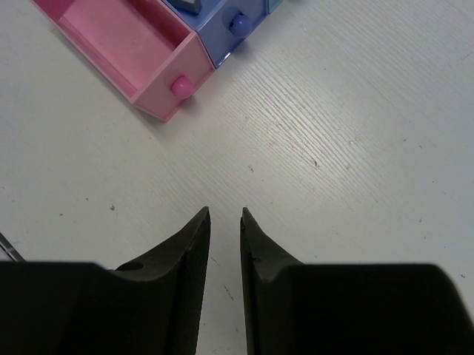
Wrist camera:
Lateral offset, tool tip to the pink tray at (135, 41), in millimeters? 100 mm left
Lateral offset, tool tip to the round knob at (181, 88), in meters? 0.043 m left
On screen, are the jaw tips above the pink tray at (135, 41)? no
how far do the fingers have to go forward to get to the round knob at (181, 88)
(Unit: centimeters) 14.1 cm
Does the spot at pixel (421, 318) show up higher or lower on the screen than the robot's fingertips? lower
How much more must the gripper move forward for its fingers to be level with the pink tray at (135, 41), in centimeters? 21.9 cm
